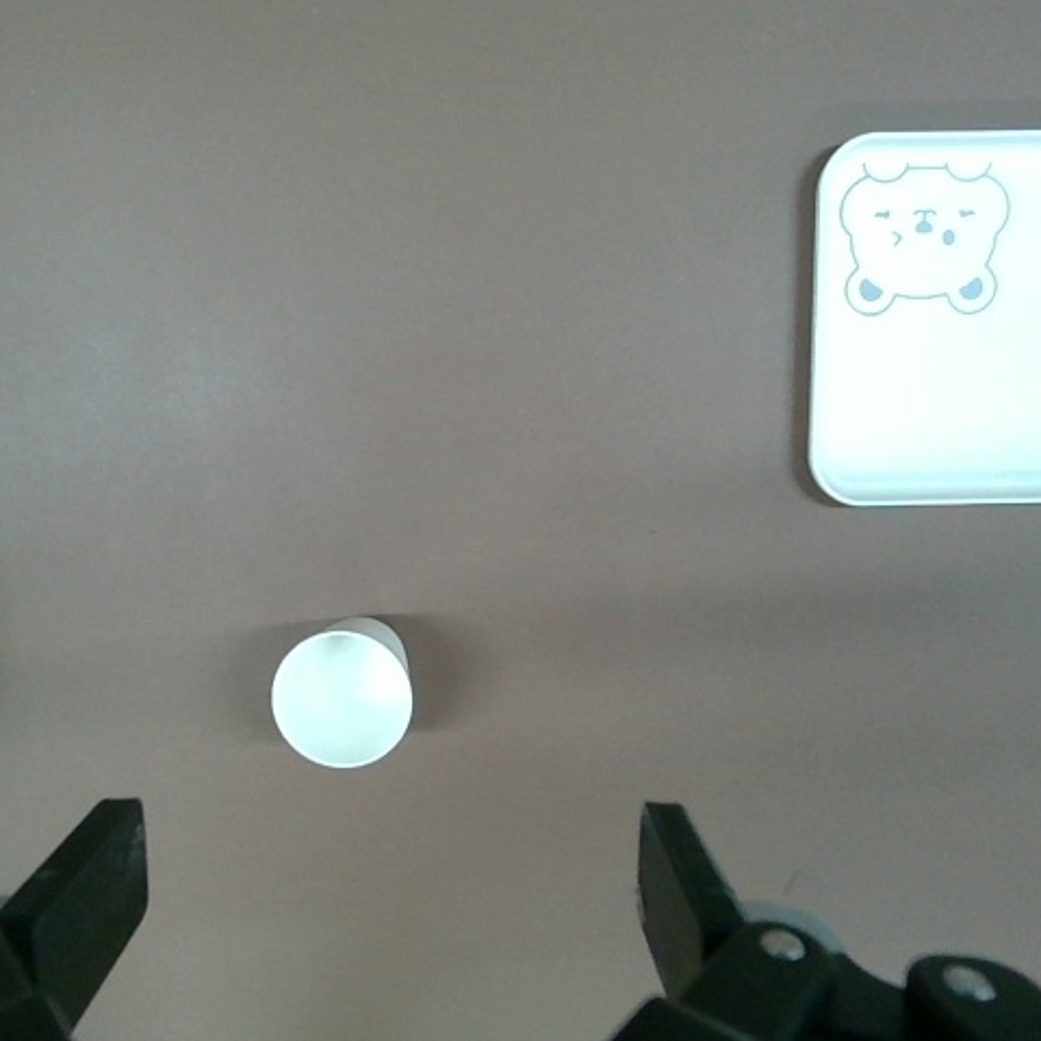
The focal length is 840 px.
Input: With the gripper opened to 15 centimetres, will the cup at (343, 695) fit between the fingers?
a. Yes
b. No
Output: a. Yes
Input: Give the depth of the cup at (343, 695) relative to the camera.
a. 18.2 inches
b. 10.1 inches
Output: a. 18.2 inches
